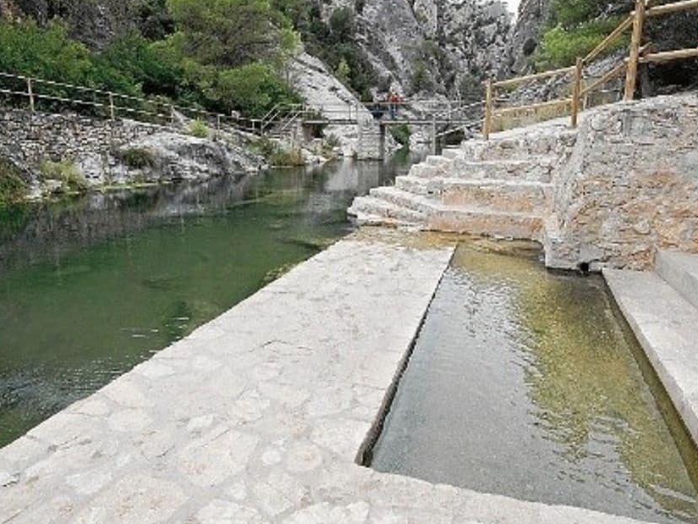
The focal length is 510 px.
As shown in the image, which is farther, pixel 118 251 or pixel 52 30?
pixel 52 30

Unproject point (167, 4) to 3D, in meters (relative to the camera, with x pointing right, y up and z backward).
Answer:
(-8.44, 11.98, -24.09)

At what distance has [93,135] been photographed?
581 inches

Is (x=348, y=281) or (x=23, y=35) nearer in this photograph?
(x=348, y=281)

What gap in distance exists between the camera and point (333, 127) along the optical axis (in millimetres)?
31829

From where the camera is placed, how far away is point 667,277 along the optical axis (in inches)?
199

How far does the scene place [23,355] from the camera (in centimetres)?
385

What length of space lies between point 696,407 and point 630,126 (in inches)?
143

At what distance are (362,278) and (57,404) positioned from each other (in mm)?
2747

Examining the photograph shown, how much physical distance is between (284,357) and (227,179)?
14.9 metres

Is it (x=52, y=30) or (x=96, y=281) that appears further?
(x=52, y=30)

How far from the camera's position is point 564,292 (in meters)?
5.04

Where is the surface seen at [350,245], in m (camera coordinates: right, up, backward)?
(0.02, 0.21, -6.49)

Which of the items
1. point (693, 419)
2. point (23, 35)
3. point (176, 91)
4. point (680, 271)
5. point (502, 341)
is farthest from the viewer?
point (176, 91)

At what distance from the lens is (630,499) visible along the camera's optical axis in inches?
89.3

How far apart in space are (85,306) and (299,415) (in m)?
3.28

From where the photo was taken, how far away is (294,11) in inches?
1466

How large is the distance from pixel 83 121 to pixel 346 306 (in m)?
13.5

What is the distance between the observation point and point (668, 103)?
5.21m

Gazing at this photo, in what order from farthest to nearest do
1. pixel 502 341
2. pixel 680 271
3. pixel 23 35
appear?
pixel 23 35 → pixel 680 271 → pixel 502 341

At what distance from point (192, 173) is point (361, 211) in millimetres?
9683

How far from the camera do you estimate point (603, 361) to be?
141 inches

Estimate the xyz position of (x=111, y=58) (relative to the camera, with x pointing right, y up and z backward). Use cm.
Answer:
(-958, 817, -2081)
